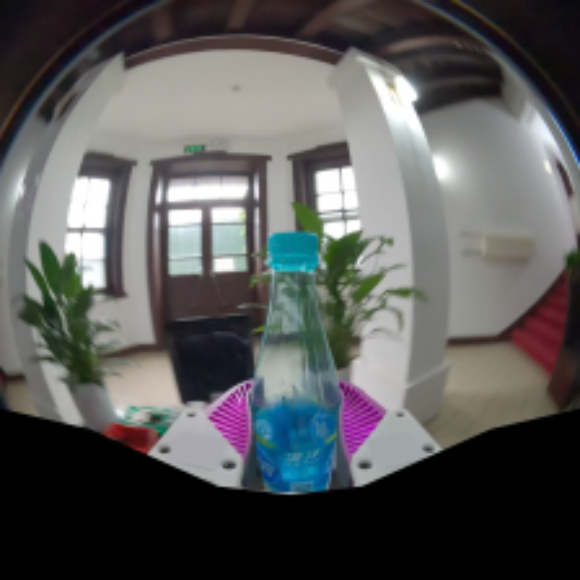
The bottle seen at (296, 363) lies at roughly 99 mm from the camera.
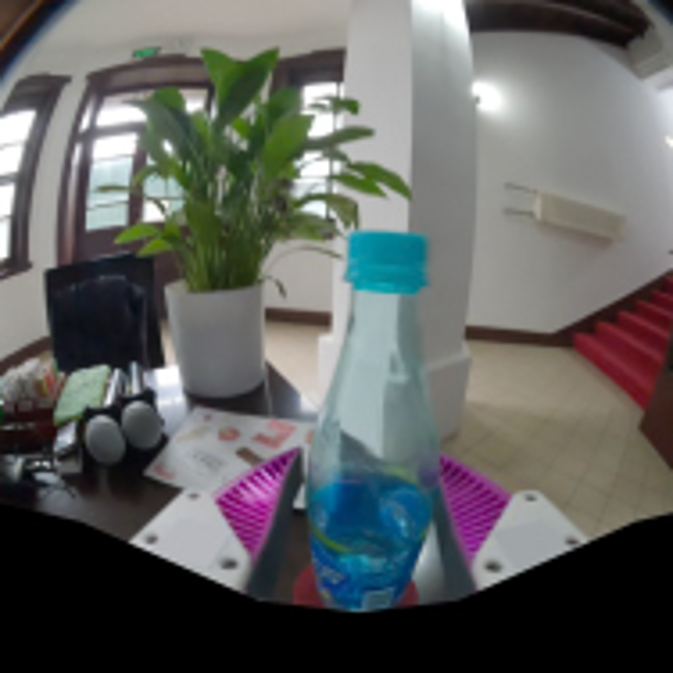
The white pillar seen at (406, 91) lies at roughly 808 mm from the camera.
